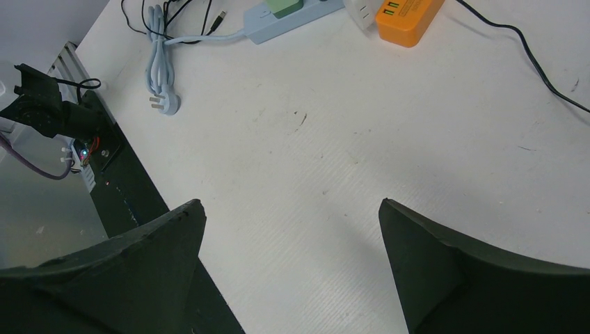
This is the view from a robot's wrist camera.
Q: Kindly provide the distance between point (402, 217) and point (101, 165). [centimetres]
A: 57.4 cm
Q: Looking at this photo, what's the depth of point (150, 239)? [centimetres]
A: 9.5 cm
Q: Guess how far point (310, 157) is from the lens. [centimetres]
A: 35.6 cm
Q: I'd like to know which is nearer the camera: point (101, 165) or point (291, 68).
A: Point (291, 68)
